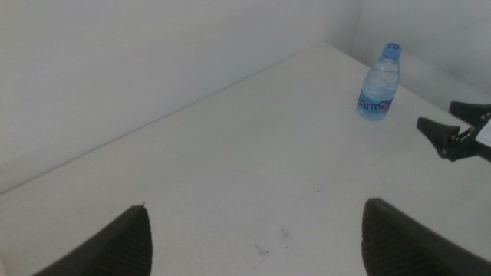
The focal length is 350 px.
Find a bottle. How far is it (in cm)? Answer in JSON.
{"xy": [380, 83], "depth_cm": 66.3}
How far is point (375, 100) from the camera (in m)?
0.691
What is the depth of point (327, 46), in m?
0.930
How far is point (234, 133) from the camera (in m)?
0.730
